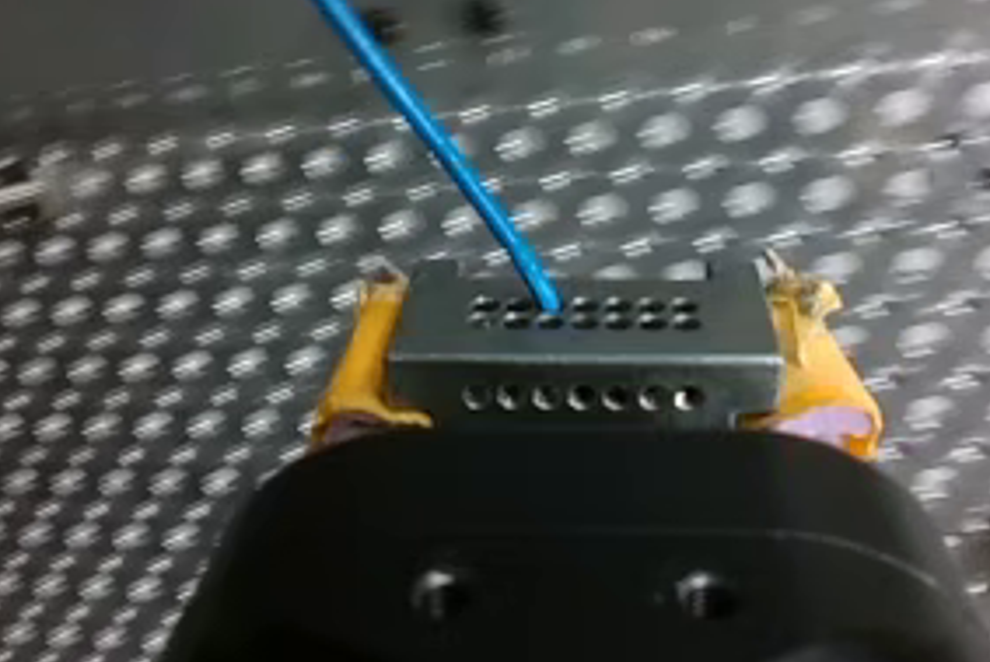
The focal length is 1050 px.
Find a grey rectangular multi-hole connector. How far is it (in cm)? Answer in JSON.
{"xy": [652, 355], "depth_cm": 11.0}
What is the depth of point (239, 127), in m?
0.308
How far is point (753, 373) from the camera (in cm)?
11.0
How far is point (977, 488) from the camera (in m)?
0.300
